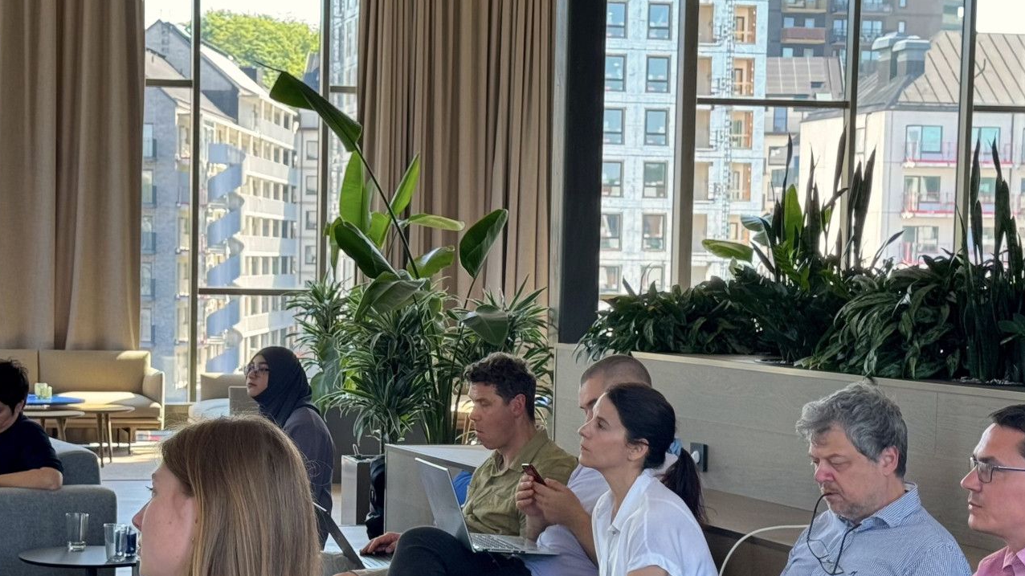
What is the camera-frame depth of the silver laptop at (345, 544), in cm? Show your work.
Opposite edges: (314, 503), (328, 575)
Real size parallel to the image plane ≈ 23.6 cm
Size in the image = √((328 - 314)² + (575 - 503)²) = 73 px
Focal length ≈ 1480 px
Depth = focal length · real size / size in the image = 1480 · 23.6 / 73 = 478.5 cm
